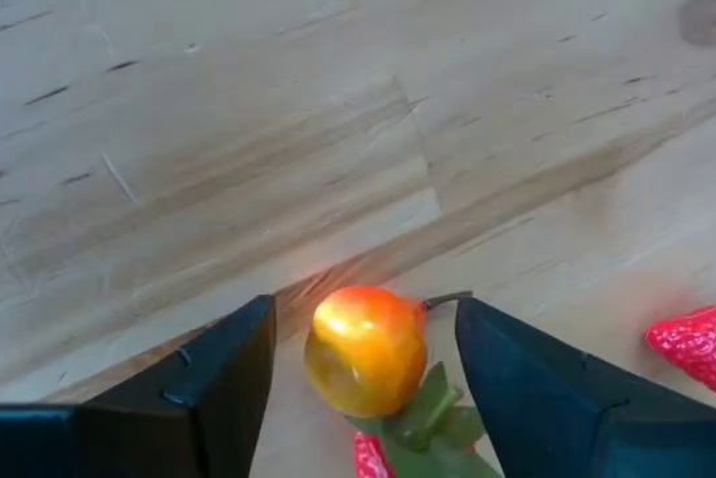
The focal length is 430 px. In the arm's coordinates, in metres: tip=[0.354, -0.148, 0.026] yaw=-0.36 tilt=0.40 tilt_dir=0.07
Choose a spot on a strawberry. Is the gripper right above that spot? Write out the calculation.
Strawberry: pixel (700, 348)
Spot straight below the gripper: (364, 317)
Offset right in the image: about 0.113 m
Offset up in the image: about -0.019 m
Image right, in the arm's axes = (cos(yaw), sin(yaw)) = (cos(-0.36), sin(-0.36)) = (0.936, -0.352)
Image up, in the arm's axes = (-sin(yaw), cos(yaw)) = (0.352, 0.936)
Move = offset right * image right + offset up * image up = 0.113 * (0.936, -0.352) + (-0.019) * (0.352, 0.936) = (0.099, -0.058) m
Target = tip + move = (0.354, -0.148) + (0.099, -0.058) = (0.453, -0.206) m
Length of the move = sqrt(0.099^2 + (-0.058)^2) = 0.115 m
Lined up (within 0.02 m)? 0.115 >= 0.02, so no
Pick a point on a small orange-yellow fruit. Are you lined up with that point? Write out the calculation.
Small orange-yellow fruit: pixel (361, 352)
Spot straight below the gripper: (364, 317)
Offset right in the image: about -0.007 m
Offset up in the image: about -0.002 m
Image right, in the arm's axes = (cos(yaw), sin(yaw)) = (cos(-0.36), sin(-0.36)) = (0.936, -0.352)
Image up, in the arm's axes = (-sin(yaw), cos(yaw)) = (0.352, 0.936)
Move = offset right * image right + offset up * image up = -0.007 * (0.936, -0.352) + (-0.002) * (0.352, 0.936) = (-0.007, 0.001) m
Target = tip + move = (0.354, -0.148) + (-0.007, 0.001) = (0.347, -0.147) m
Length of the move = sqrt((-0.007)^2 + 0.001^2) = 0.007 m
Lined up (within 0.02 m)? 0.007 < 0.02, so yes
